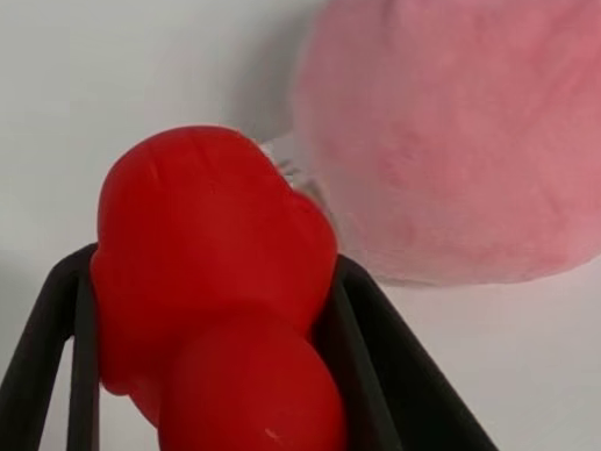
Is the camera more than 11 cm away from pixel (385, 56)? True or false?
true
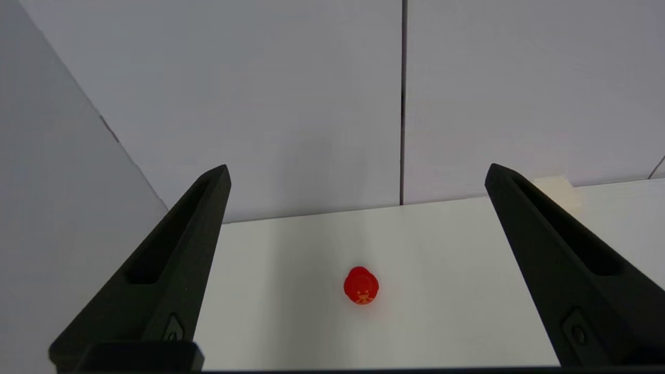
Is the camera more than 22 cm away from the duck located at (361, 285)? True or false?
true
